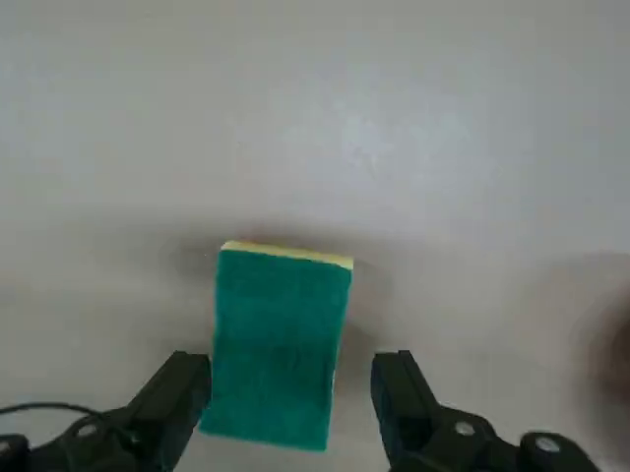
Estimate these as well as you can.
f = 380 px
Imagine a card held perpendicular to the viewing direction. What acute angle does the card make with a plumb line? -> ~84°.
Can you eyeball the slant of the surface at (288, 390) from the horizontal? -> ~3°.
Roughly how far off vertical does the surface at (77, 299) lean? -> ~90°.
